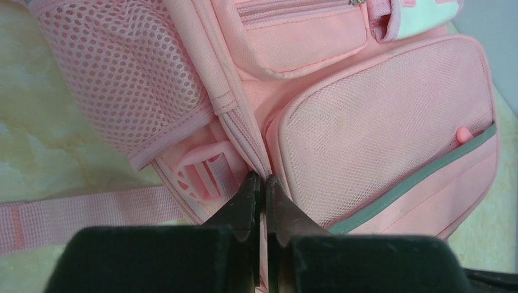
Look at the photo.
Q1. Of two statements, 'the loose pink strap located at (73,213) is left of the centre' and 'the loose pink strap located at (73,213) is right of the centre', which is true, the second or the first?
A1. the first

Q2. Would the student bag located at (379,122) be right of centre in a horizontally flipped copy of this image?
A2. no

